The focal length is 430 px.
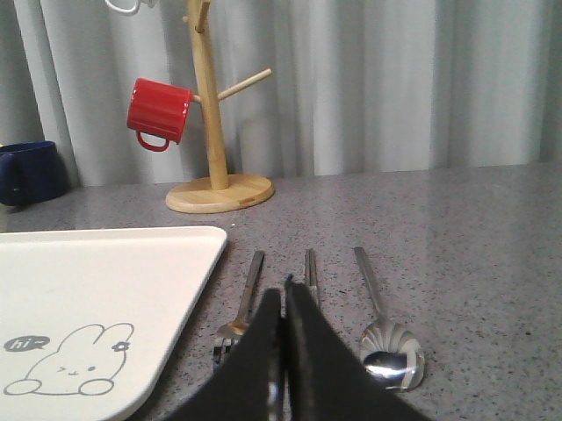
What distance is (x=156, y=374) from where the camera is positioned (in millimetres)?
246

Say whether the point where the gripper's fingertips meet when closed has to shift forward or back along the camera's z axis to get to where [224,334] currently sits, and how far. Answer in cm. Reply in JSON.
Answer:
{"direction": "forward", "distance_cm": 15.6}

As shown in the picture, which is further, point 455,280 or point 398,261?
point 398,261

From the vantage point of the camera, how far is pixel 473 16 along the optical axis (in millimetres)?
600

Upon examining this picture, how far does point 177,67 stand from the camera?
2.098ft

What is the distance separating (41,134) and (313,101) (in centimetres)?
45.9

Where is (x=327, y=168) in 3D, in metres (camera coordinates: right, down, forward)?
(0.076, -0.049, 0.671)

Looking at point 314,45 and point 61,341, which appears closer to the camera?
point 61,341

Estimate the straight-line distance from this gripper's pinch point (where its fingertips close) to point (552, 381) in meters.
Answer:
0.201

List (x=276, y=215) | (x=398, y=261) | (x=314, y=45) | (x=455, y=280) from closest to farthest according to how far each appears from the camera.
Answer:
(x=455, y=280) → (x=398, y=261) → (x=276, y=215) → (x=314, y=45)

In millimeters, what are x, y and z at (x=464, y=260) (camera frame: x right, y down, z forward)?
(161, 52, 374)

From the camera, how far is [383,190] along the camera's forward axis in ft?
1.891

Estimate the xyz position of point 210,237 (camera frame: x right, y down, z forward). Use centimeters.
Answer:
(-7.1, 3.8, 45.0)

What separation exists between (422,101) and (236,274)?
1.345 ft

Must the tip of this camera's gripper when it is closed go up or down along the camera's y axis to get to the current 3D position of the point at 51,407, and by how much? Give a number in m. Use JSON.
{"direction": "down", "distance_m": 0.083}

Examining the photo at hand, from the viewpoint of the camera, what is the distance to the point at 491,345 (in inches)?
10.58

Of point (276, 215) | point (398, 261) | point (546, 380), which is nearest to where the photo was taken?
point (546, 380)

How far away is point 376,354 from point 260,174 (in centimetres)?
46.0

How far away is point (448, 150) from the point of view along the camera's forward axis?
664 millimetres

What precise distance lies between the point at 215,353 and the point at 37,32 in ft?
1.981

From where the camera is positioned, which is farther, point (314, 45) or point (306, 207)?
point (314, 45)

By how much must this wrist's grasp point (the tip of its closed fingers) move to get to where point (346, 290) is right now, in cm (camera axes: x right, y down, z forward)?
(5.1, 3.9, 22.5)

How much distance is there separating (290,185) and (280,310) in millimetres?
533

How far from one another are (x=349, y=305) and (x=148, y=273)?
0.605 ft

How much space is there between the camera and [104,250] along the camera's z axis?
1.473 ft

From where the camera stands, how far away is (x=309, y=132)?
2.184 ft

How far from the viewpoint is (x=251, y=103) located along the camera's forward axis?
0.649 m
